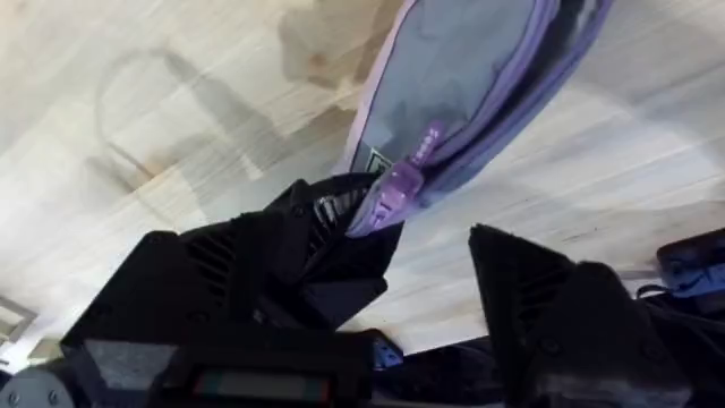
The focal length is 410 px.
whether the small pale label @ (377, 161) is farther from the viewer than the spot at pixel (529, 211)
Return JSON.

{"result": false}

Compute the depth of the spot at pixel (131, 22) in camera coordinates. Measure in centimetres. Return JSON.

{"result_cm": 26.9}

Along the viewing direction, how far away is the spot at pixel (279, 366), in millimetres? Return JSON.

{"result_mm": 101}

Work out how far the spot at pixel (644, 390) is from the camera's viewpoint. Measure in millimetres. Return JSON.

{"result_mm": 97}

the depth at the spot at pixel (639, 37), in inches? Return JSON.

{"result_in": 10.3}

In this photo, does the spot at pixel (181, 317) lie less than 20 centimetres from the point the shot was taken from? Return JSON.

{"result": true}

